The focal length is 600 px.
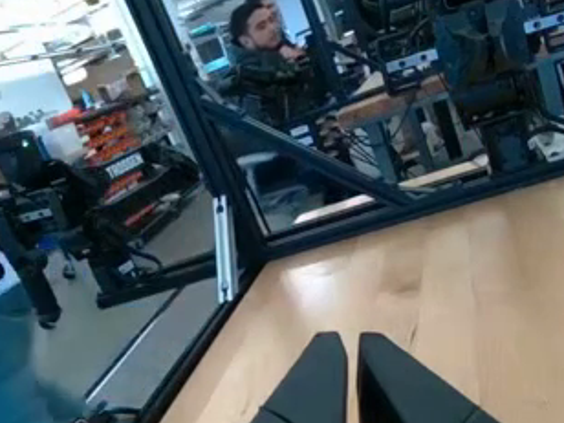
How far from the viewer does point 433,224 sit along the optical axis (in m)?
0.704

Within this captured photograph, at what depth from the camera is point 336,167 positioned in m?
0.771

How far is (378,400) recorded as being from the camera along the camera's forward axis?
89mm

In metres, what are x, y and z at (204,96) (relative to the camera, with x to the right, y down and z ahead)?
(-0.099, -0.147, 0.777)

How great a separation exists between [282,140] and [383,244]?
18.7 centimetres

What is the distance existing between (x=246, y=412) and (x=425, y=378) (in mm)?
411

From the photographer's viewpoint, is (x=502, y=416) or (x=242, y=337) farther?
(x=242, y=337)

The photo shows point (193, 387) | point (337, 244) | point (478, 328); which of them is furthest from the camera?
point (337, 244)

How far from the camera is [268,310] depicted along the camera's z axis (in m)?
0.651

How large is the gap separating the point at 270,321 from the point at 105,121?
467.8cm

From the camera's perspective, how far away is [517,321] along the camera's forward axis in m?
0.437

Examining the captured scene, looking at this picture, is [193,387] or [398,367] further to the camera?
[193,387]

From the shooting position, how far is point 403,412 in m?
0.078

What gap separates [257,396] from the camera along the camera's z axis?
48.4 centimetres

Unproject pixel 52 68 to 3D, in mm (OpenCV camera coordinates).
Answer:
(-1918, -1184, 5079)

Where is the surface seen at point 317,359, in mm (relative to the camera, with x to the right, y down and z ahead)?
(5, 22, 86)

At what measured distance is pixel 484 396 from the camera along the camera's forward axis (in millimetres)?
369

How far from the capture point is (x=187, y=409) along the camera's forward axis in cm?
51.1

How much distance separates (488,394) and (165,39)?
58.9 centimetres

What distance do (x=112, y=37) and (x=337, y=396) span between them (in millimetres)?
5534

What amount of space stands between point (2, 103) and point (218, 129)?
15.619ft

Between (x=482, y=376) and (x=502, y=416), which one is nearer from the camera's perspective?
(x=502, y=416)

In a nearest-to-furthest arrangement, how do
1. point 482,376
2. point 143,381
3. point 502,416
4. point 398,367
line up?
point 398,367 < point 502,416 < point 482,376 < point 143,381
